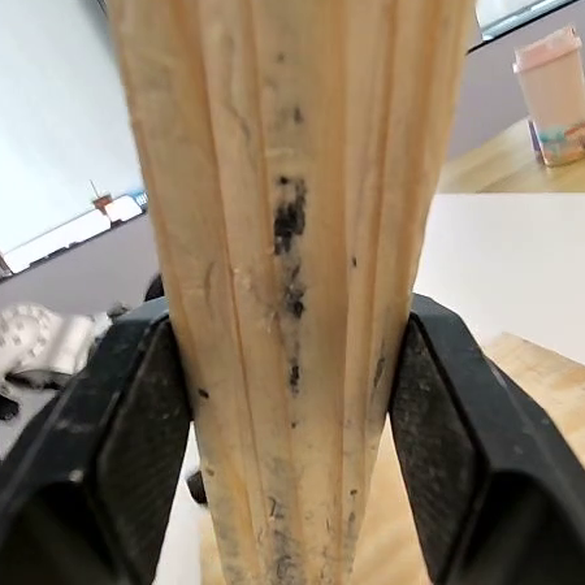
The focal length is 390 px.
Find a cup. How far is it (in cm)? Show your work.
Position in the image: (549, 64)
Edges: (542, 39), (580, 156)
Span in pixels = sqrt((580 - 542)^2 + (156 - 39)^2) = 123 px
Physical span: about 17.3 cm
Depth = focal length * physical span / span in pixels = 390 * 17.3 / 123 = 54.9 cm
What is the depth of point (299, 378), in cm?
7.1
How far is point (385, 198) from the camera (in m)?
0.06
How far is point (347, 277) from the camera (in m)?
0.06
